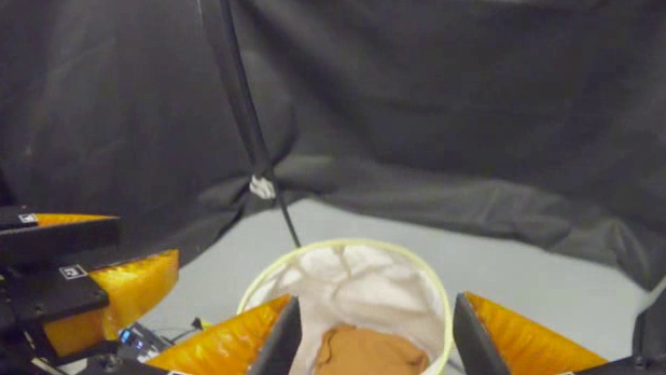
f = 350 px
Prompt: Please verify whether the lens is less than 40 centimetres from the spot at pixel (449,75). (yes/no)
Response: no

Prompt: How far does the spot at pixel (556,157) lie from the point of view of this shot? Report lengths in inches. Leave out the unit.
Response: 29.0

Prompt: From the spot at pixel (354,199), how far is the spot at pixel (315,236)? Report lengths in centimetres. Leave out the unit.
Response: 19.9

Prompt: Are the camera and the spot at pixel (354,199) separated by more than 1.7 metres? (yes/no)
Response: no

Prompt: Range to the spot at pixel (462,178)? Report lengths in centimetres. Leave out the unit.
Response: 92.3

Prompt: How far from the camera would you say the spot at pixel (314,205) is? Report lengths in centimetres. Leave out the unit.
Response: 127.7

